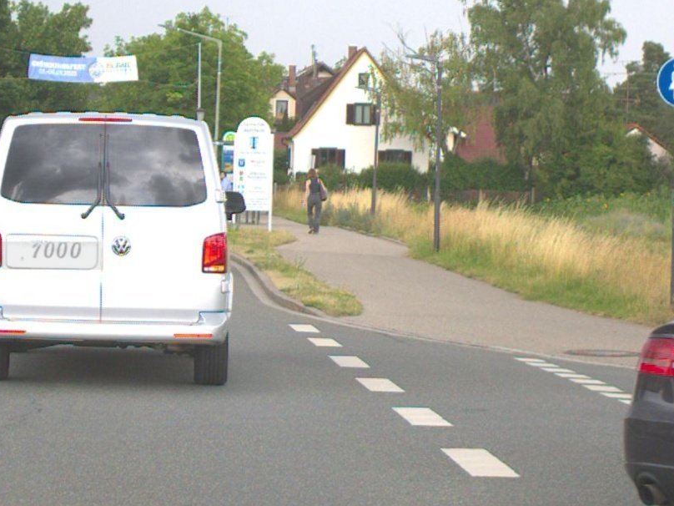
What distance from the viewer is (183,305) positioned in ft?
65.1

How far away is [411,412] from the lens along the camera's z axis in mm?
18663

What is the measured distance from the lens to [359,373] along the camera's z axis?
22363mm

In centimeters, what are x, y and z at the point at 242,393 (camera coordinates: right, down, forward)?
(-67, 98, 2007)

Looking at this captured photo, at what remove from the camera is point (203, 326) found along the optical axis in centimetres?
1981

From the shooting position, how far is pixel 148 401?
18.9 metres

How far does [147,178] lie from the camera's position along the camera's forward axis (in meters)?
19.8

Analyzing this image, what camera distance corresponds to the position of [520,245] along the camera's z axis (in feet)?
166

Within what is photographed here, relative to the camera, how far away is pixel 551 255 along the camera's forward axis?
49.4 meters

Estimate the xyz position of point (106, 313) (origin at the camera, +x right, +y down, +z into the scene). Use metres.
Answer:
(-1.60, 0.42, 19.83)

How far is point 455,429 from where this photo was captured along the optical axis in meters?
17.3

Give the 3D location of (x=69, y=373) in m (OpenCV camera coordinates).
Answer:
(-1.99, 0.89, 21.24)
